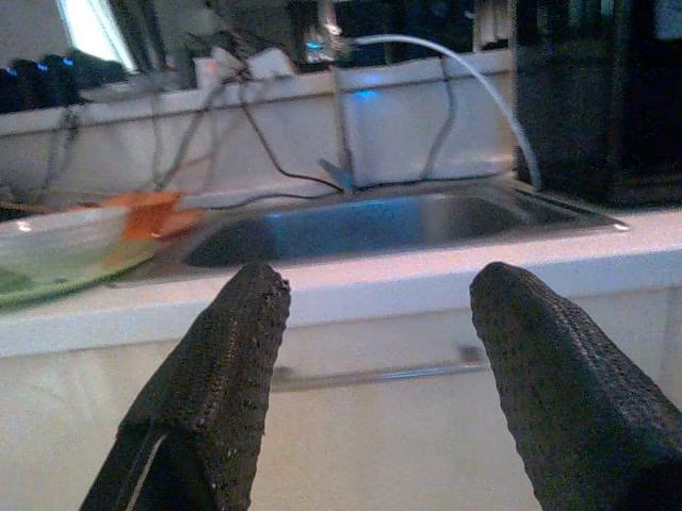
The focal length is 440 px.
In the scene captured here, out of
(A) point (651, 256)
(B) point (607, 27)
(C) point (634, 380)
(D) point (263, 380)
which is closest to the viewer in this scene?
(C) point (634, 380)

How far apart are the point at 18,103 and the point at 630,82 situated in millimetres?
1054

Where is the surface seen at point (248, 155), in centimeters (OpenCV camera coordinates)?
(-18.6, -19.0, 84.0)

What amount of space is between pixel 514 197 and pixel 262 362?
64.0cm

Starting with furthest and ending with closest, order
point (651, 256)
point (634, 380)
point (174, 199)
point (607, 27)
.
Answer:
point (174, 199) → point (607, 27) → point (651, 256) → point (634, 380)

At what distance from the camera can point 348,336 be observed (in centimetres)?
39.6

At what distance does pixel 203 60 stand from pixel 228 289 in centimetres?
87.0

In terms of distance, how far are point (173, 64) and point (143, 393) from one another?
95.4 cm

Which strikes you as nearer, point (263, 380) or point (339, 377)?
point (263, 380)

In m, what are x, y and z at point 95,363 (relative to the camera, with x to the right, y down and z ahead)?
(-0.236, 0.104, 0.409)

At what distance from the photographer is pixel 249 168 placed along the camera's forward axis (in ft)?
2.781

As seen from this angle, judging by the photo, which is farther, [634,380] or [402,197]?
[402,197]

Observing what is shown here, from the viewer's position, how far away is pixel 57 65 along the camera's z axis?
2.804 ft

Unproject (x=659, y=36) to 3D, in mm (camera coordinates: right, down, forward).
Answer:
(334, -231, 462)

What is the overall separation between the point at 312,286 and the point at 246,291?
0.973ft

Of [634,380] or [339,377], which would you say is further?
[339,377]

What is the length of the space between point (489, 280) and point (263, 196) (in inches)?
31.25

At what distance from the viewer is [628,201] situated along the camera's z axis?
1.634 feet

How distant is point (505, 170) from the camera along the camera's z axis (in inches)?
32.95

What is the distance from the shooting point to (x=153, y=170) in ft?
2.794

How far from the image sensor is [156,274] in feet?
1.560

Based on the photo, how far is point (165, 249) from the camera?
59.0 centimetres

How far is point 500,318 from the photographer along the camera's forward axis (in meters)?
0.090
